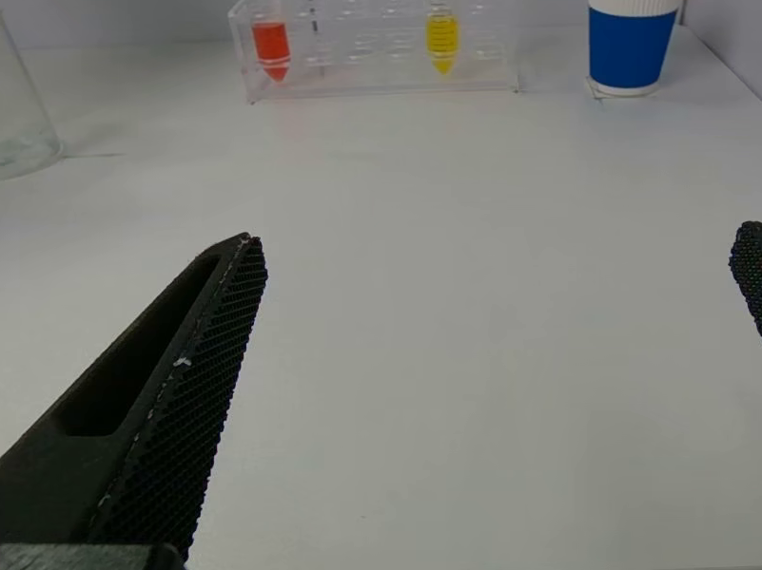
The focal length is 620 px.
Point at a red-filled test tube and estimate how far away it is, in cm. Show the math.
Pixel: (270, 38)
Opposite edges: (267, 21), (278, 82)
Size in the image = √((278 − 267)² + (82 − 21)²) = 62 px
Actual size ≈ 4.9 cm
Distance = focal length × actual size / size in the image = 620 × 4.9 / 62 = 49.0 cm
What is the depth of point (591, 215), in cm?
38.1
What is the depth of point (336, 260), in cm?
35.3
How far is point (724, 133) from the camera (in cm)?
45.9
